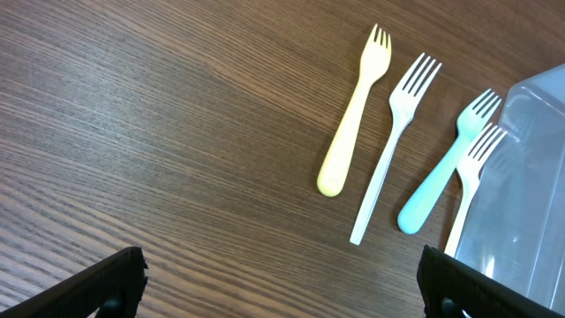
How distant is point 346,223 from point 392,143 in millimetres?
79

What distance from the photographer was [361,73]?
0.806ft

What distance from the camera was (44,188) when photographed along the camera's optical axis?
0.599 feet

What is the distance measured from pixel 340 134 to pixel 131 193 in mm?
161

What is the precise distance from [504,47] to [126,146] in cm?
37.1

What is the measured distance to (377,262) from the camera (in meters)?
0.231

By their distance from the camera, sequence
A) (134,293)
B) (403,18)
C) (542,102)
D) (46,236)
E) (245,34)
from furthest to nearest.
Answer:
(542,102) → (403,18) → (245,34) → (46,236) → (134,293)

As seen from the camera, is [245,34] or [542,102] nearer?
[245,34]

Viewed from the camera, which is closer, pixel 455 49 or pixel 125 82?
pixel 125 82

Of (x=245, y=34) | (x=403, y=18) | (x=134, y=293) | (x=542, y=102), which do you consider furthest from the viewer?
(x=542, y=102)

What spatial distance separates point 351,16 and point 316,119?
0.105 meters

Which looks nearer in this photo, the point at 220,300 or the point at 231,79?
the point at 220,300

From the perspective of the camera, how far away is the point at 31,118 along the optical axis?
0.186 metres

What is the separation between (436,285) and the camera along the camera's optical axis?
0.275 feet

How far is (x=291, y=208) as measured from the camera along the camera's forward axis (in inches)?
8.67

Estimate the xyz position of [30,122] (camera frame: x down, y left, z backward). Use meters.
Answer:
(-0.024, 0.165, -0.185)

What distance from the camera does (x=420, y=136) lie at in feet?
0.843

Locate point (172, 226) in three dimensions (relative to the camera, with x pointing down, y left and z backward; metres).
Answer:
(0.046, 0.077, -0.198)

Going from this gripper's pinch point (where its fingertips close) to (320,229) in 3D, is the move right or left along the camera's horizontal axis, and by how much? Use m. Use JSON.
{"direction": "right", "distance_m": 0.030}

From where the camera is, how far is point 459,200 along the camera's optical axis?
25.8 centimetres

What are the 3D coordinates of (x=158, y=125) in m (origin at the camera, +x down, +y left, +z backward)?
(-0.024, 0.089, -0.205)

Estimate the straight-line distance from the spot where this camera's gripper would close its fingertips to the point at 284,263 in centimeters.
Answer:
12.6

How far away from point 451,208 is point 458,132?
71 millimetres

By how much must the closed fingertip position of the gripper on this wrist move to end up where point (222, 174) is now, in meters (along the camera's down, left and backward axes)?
(-0.023, 0.044, -0.116)

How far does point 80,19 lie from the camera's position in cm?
20.1

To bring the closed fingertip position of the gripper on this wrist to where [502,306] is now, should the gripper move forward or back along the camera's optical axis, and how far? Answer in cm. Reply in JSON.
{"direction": "back", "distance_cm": 3.5}

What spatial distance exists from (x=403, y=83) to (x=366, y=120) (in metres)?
0.050
